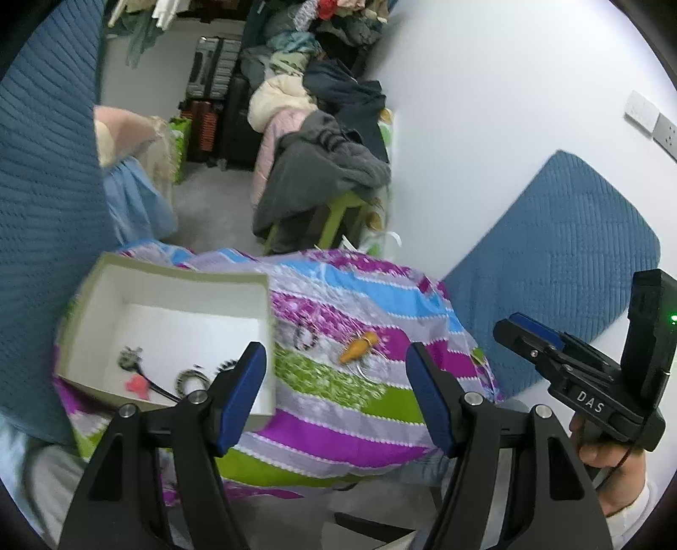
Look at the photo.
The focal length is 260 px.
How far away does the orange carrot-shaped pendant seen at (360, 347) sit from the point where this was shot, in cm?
39.9 centimetres
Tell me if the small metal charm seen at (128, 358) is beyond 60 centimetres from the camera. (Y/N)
N
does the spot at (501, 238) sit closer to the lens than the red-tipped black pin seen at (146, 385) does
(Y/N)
N
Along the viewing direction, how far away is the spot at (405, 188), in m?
0.900 metres
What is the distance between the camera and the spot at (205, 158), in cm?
139.2 centimetres
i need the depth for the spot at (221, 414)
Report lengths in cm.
6.8 centimetres
